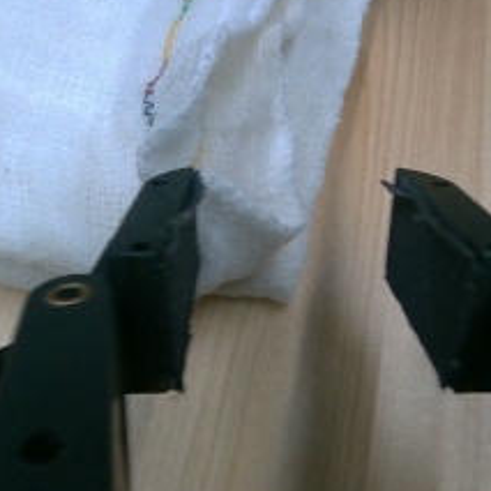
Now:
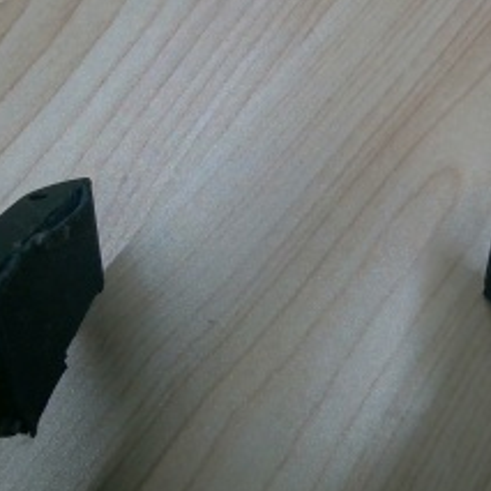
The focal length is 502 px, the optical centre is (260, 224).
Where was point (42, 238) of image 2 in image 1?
on the gripper
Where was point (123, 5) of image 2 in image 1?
out of view
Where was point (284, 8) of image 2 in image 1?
out of view
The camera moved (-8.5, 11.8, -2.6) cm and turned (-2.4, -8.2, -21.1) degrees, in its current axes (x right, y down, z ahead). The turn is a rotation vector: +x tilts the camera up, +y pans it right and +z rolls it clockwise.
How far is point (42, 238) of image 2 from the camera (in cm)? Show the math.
In image 1: it moves with the camera, so can't triangulate
Depth: about 7.1 cm
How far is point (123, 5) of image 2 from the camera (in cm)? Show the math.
In image 1: out of view, so can't triangulate
Depth: about 13.2 cm
